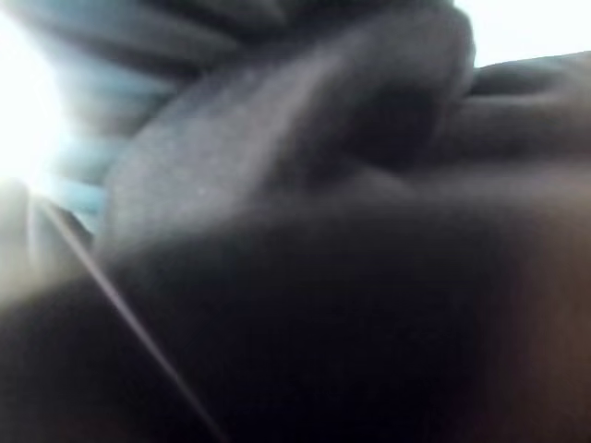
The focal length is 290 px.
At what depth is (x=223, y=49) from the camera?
0.208 feet

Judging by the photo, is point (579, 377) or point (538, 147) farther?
point (538, 147)

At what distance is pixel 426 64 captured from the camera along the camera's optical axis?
63 mm

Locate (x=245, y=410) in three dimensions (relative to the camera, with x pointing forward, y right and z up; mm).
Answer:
(49, -6, -29)

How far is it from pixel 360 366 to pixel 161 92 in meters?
0.072

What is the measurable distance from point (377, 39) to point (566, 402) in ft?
0.231

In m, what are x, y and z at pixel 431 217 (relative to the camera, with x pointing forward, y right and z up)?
(0.054, 0.028, 0.003)

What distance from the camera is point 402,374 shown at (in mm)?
47

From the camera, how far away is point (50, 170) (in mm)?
81

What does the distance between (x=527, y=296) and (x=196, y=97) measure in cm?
7.6

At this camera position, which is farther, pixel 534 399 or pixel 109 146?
pixel 109 146

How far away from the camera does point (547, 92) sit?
80 mm

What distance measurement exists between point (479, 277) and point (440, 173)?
0.022 metres

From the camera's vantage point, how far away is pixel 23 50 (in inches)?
2.47

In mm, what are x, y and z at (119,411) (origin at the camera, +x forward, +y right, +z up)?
(49, -27, -30)

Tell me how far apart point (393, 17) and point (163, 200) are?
62 mm

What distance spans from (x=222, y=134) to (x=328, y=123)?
0.022 m

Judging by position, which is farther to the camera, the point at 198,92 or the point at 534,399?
the point at 198,92

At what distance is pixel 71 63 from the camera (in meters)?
0.065

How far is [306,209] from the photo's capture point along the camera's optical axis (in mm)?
57

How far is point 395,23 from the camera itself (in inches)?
2.42
